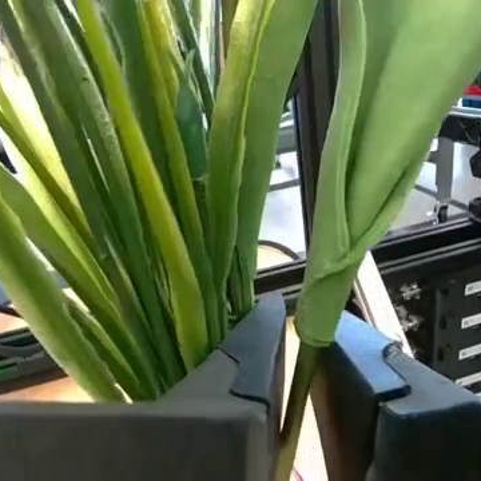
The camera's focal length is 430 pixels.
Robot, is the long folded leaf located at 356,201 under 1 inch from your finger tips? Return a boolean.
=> false
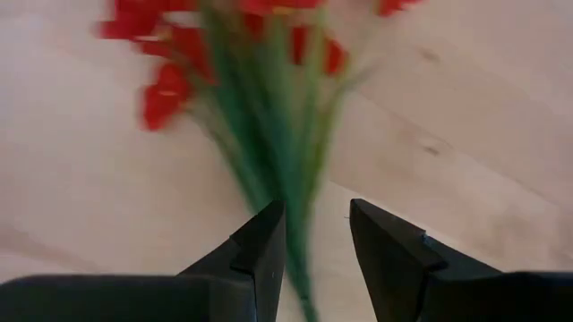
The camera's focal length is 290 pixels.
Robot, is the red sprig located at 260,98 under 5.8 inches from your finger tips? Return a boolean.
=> true
